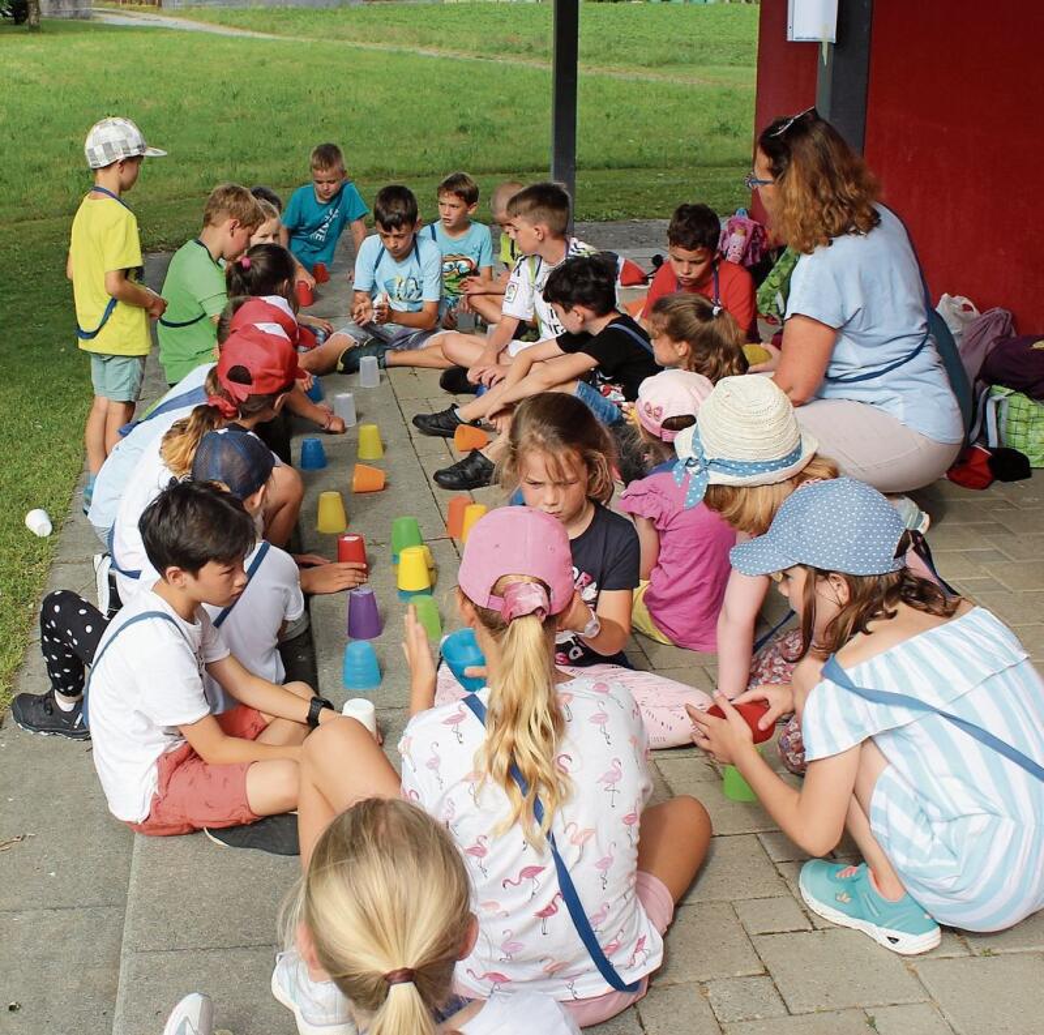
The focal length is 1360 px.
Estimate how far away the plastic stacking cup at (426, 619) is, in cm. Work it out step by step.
Edge pixels: (414, 596), (438, 642)
Physical span ~ 18.6 cm
Span in the image = sqrt((438 - 414)**2 + (642 - 596)**2) = 52 px
Depth = focal length * physical span / span in the image = 1360 * 18.6 / 52 = 486.5 cm
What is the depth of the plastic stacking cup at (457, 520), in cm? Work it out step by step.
Edge pixels: (466, 495), (450, 539)
Physical span ~ 19.7 cm
Span in the image = sqrt((466 - 450)**2 + (539 - 495)**2) = 47 px
Depth = focal length * physical span / span in the image = 1360 * 19.7 / 47 = 570.0 cm
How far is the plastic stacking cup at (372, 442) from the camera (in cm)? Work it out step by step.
Edge pixels: (370, 423), (370, 461)
Physical span ~ 18.6 cm
Span in the image = 461 - 423 = 38 px
Depth = focal length * physical span / span in the image = 1360 * 18.6 / 38 = 665.7 cm
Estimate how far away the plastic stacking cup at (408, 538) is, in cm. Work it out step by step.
Edge pixels: (397, 518), (397, 562)
Physical span ~ 18.1 cm
Span in the image = 562 - 518 = 44 px
Depth = focal length * physical span / span in the image = 1360 * 18.1 / 44 = 559.5 cm
